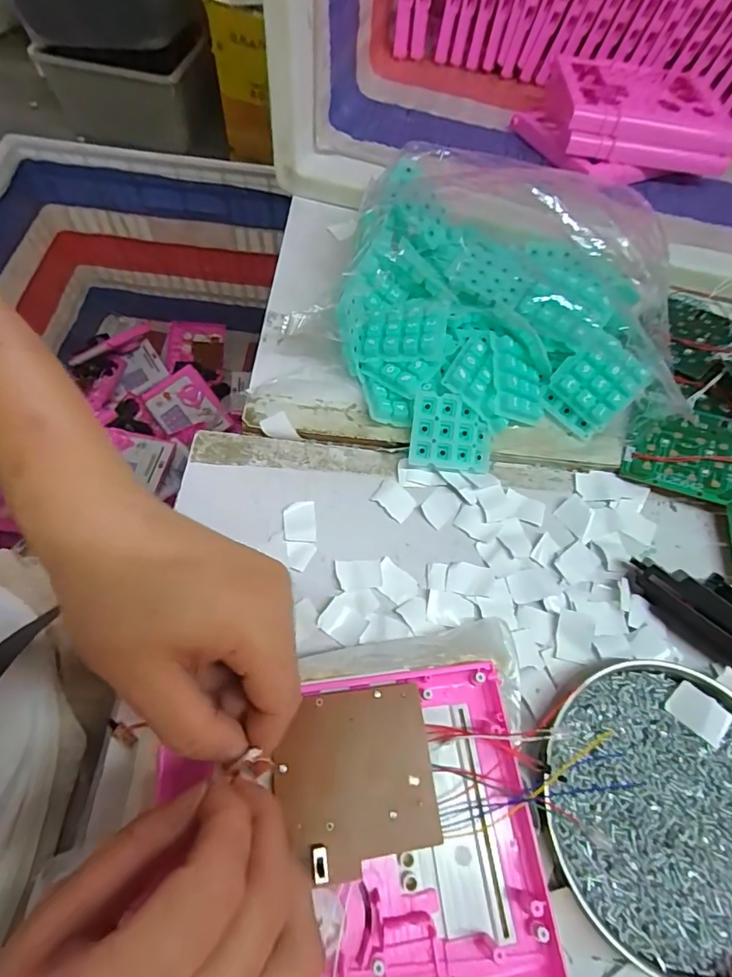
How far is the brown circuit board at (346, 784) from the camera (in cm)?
22.6
